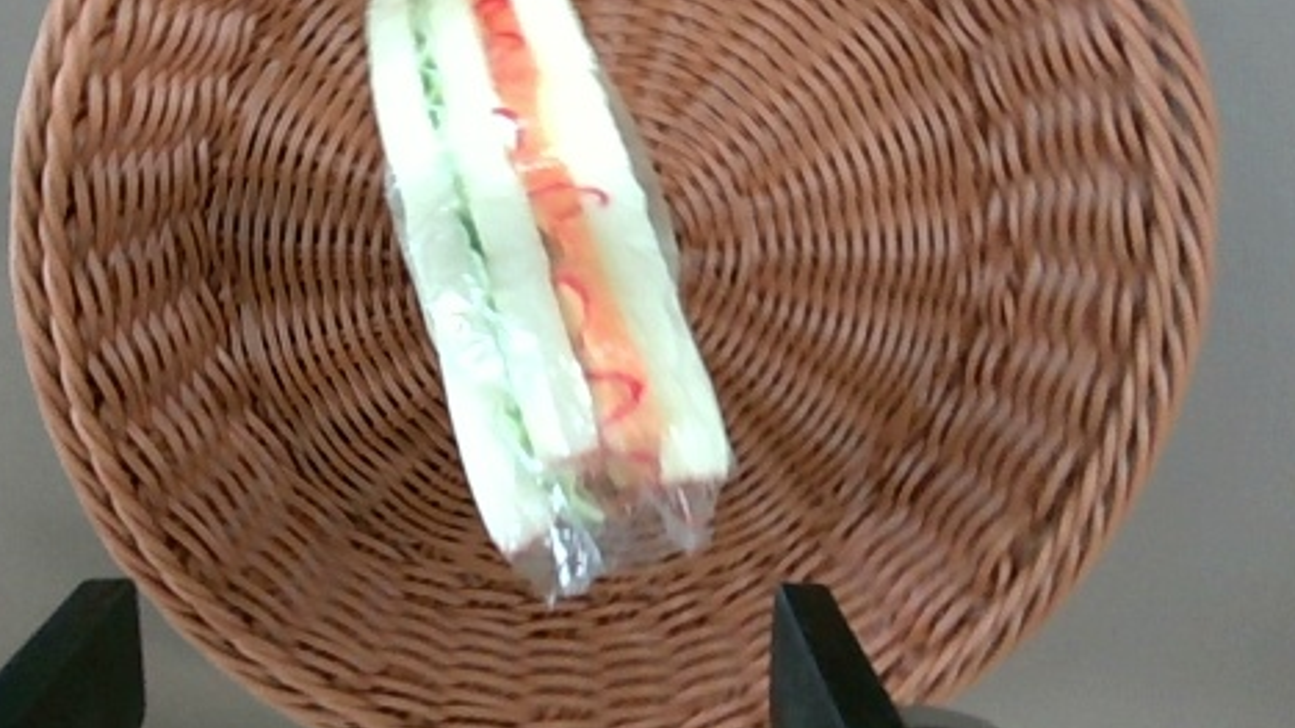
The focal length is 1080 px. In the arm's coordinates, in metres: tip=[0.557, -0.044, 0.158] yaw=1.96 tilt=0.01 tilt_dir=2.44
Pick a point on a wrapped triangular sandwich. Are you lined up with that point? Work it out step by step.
Wrapped triangular sandwich: pixel (543, 297)
Spot straight below the gripper: (474, 520)
Gap right in the picture ≈ 0.013 m
Gap up in the picture ≈ 0.037 m
Picture right, in the arm's axes = (cos(yaw), sin(yaw)) = (cos(1.96), sin(1.96)) = (-0.379, 0.925)
Picture up, in the arm's axes = (-sin(yaw), cos(yaw)) = (-0.925, -0.379)
Move = gap right × picture right + gap up × picture up = 0.013 × (-0.379, 0.925) + 0.037 × (-0.925, -0.379) = (-0.039, -0.002) m
New position = tip + move = (0.557, -0.044) + (-0.039, -0.002) = (0.518, -0.046) m
Length of the move = √((-0.039)² + (-0.002)²) = 0.039 m
Lined up (within 0.02 m)? 0.039 ≥ 0.02, so no
